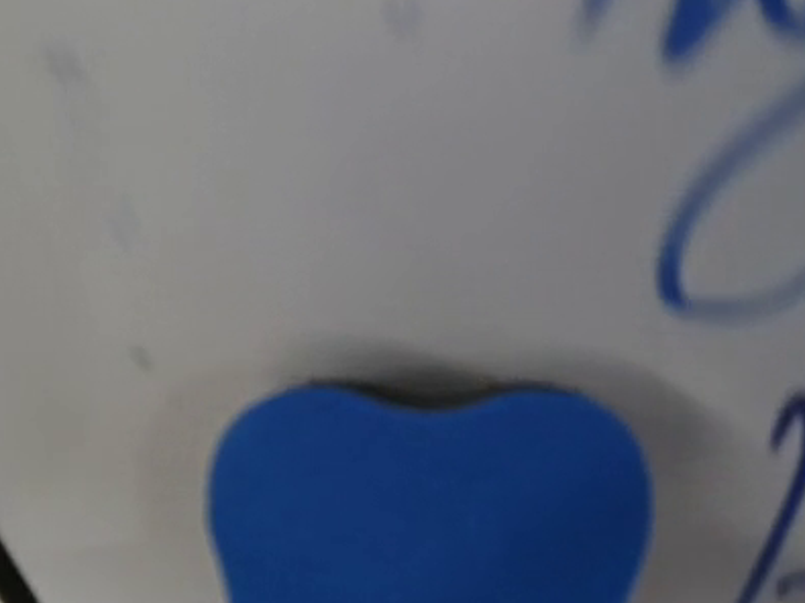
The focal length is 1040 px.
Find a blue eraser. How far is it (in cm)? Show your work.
Location: (373, 520)
Opposite edges: (210, 513), (651, 513)
Span in pixels = 651 - 210 = 441 px
Physical span ≈ 3.6 cm
Depth = focal length · physical span / span in pixels = 1040 · 3.6 / 441 = 8.5 cm
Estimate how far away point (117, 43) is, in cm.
8.9
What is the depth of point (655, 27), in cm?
8.8
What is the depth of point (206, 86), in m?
0.090
